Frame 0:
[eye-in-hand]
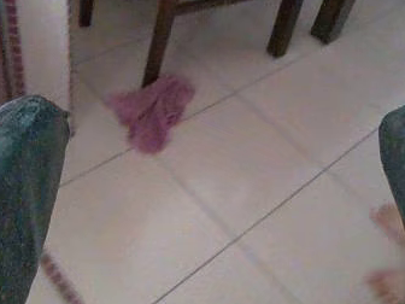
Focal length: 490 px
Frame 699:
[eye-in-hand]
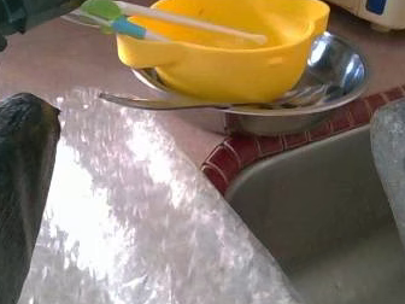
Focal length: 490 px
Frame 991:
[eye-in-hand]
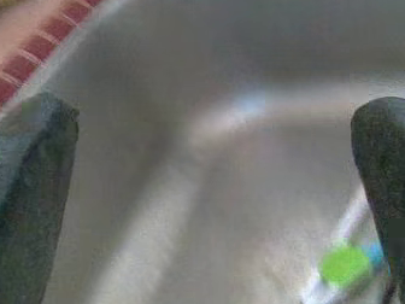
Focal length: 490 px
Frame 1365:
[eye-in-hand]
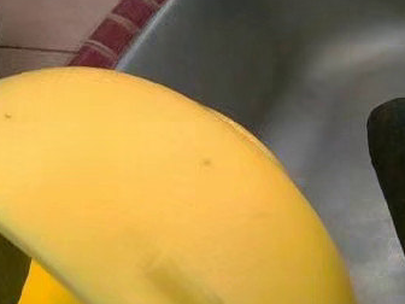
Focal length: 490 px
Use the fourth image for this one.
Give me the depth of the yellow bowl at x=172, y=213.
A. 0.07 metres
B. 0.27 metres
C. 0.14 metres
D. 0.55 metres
A
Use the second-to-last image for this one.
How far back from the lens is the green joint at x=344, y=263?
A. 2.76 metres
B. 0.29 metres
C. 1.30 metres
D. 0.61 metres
B
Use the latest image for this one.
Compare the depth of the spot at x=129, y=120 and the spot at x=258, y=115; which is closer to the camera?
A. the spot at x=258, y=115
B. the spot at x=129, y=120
B
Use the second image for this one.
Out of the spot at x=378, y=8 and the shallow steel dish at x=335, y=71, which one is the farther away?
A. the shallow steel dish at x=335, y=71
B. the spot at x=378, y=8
B
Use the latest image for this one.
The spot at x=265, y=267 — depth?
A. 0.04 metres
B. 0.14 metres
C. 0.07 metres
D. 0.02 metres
C
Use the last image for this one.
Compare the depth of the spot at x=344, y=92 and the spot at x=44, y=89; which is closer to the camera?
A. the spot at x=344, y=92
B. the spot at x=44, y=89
B
